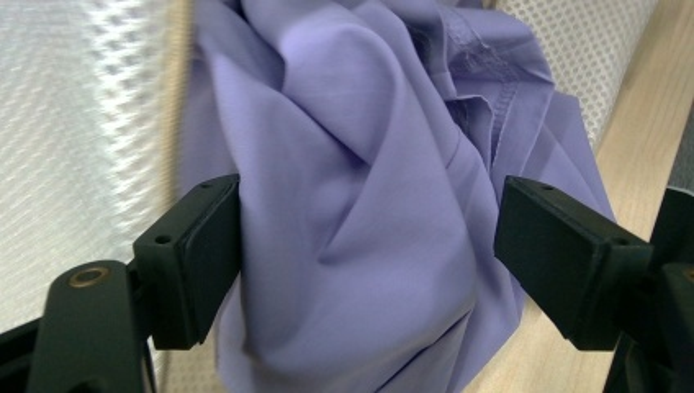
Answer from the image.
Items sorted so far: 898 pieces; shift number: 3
Tell me the distance between the purple cloth @ (352, 164) and the surface at (468, 161).
1.6 in
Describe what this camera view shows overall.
Two black gripper fingers are on either side of a crumpled purple cloth. Pale mesh material lies beside and behind it, and a light wood-look surface shows on the right.
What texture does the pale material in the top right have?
Mesh with small holes
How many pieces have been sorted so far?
898 pieces
what is distance of the surface at (635, 307) to the camera
2.5 in
Which is at a greater distance from the camera, the surface at (261, 218) or the surface at (468, 161)?
the surface at (468, 161)
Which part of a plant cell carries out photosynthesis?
The chloroplast
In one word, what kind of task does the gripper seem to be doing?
Grasping
